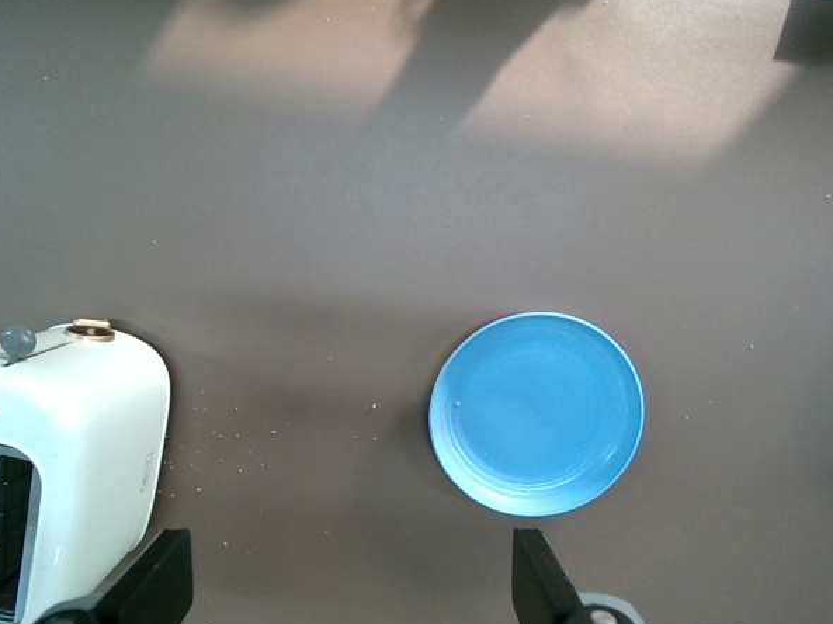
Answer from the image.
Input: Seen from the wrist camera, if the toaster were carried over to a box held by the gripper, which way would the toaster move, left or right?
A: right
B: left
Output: A
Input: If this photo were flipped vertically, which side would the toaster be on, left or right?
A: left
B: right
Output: A
